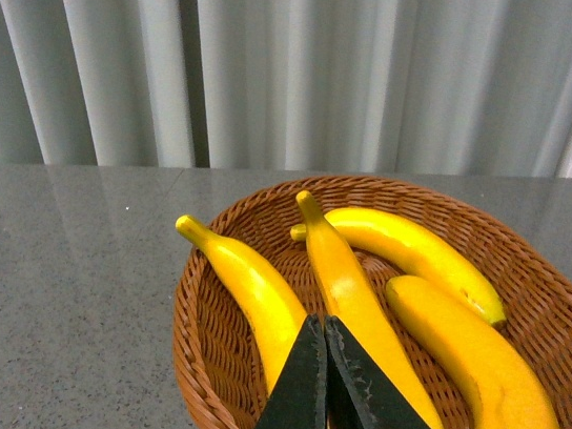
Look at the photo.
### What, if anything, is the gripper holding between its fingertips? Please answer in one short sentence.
The gripper does not appear to be holding anything.

### What's the depth to the point at (319, 215)? Roughly is fine.
I'd estimate 299 mm.

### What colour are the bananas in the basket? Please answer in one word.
Yellow

### Which is the more faraway one, the banana basket at (199, 343) or the point at (378, 223)?
The point at (378, 223), it's more distant.

### Tell me how much more distant the point at (461, 168) is than the point at (371, 300). Roughly is fine.
Close to 364 mm.

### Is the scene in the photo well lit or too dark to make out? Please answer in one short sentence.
The scene is well lit.

